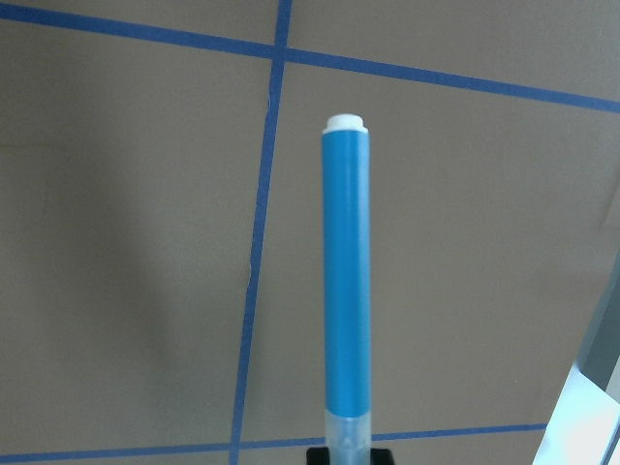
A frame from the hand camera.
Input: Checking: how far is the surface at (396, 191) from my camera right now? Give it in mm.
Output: 415 mm.
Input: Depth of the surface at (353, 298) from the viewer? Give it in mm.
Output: Looks like 138 mm.
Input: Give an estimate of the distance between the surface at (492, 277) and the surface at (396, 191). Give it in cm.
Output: My estimate is 15.4 cm.
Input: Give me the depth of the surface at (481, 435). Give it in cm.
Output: Around 55.9 cm.
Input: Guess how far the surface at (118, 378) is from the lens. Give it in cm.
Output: It's roughly 42.1 cm from the lens.
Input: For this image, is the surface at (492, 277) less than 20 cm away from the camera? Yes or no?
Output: no
